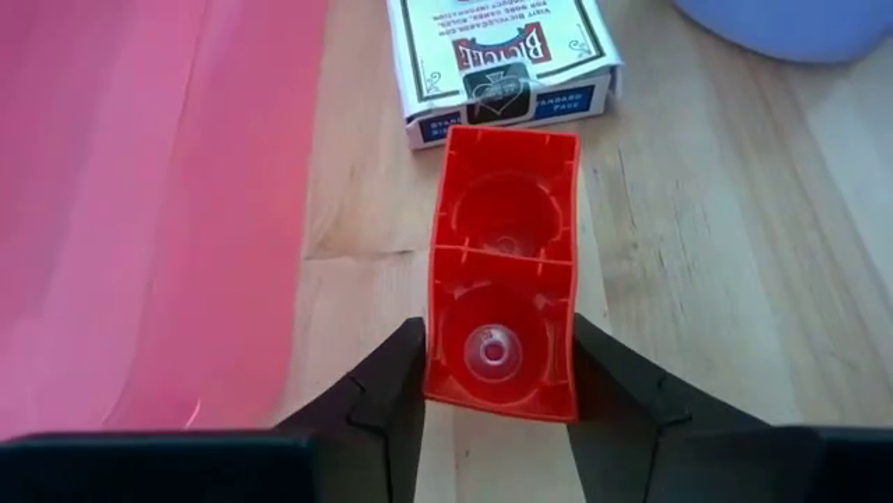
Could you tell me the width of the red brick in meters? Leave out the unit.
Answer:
0.030
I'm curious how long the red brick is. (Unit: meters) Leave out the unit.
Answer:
0.059
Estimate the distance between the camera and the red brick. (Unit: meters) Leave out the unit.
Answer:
0.093
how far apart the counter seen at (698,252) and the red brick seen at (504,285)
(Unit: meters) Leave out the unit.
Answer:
0.074
